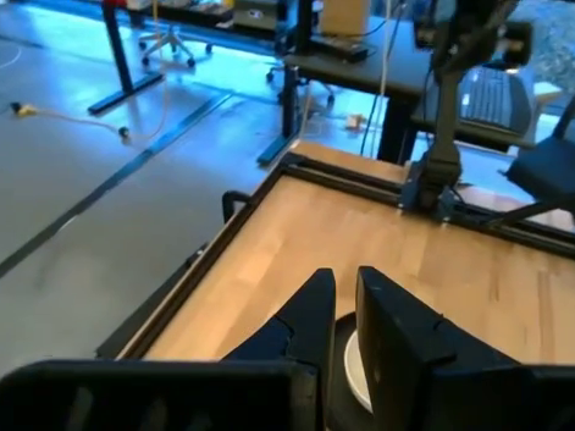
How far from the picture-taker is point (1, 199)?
2170mm

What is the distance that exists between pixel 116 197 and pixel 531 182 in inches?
80.52

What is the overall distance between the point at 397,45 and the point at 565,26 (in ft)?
7.19

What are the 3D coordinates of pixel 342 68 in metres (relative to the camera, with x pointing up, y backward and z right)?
(0.447, -1.199, 0.169)

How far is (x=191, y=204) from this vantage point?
2213 millimetres

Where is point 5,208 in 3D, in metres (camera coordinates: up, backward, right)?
(0.037, -2.120, -1.461)

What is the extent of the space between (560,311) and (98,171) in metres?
2.39

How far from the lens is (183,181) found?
2.37 m

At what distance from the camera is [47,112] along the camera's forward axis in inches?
114.35

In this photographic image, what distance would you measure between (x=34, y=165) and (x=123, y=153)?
1.630ft

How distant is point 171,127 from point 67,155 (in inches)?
26.74

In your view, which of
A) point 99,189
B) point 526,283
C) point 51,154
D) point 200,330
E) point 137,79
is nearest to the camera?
point 200,330

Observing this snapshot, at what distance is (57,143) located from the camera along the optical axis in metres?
2.61

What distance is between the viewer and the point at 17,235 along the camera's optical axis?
1.98 meters

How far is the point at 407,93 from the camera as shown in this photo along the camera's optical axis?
112.1 cm

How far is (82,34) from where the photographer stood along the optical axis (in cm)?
406.8

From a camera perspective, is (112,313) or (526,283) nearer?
(526,283)

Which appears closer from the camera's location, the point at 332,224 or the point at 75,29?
the point at 332,224

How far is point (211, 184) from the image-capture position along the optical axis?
7.712 ft

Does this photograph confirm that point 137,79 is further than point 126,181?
Yes

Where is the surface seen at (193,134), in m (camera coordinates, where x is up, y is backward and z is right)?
(0.556, -2.776, -0.645)

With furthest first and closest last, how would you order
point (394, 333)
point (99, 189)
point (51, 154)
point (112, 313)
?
1. point (51, 154)
2. point (99, 189)
3. point (112, 313)
4. point (394, 333)

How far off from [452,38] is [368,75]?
0.58m
